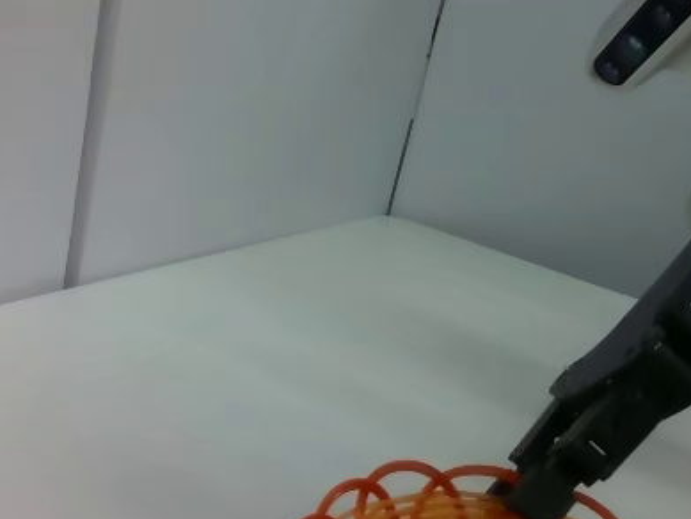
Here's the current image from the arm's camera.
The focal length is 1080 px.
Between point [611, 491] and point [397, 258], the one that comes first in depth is point [611, 491].
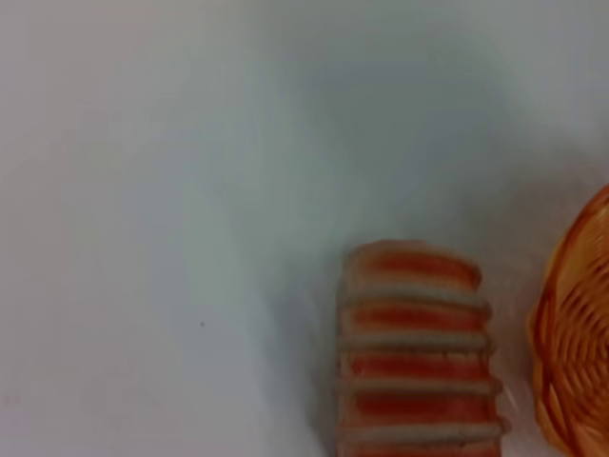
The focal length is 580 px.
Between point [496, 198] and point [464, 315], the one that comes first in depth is point [464, 315].
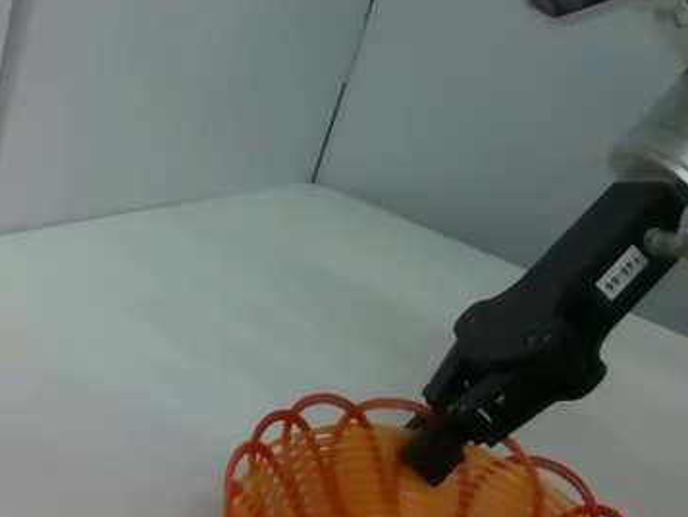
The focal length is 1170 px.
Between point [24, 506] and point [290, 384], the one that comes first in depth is point [24, 506].
